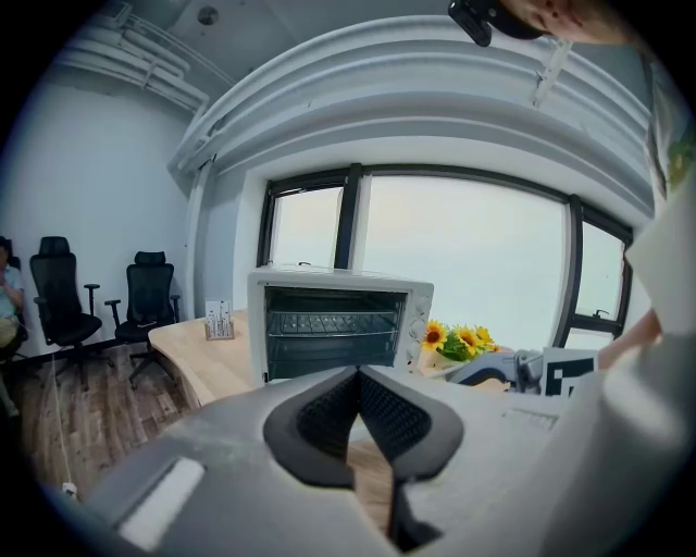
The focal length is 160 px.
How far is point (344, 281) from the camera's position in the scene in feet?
1.027

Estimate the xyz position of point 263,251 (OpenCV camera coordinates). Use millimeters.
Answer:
(-848, -289, 1467)

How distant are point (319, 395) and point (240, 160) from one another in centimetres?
199.9

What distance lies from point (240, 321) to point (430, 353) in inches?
30.29

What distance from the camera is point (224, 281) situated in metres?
1.316

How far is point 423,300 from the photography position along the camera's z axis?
0.383 meters

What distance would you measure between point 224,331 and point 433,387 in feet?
2.128

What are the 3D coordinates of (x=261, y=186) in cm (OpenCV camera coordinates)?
(-85.7, -91.2, 132.6)

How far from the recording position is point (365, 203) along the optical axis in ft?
3.616

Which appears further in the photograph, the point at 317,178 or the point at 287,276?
the point at 317,178

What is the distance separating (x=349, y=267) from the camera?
1.121 meters

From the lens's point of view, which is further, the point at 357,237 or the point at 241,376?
the point at 357,237

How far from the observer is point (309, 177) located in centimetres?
123.1

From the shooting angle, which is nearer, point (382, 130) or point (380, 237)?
point (382, 130)

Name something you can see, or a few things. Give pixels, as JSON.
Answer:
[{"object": "wire rack", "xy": [332, 323]}]

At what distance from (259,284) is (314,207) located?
3.898 feet

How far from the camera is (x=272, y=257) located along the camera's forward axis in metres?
1.499

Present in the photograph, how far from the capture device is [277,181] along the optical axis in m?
1.372
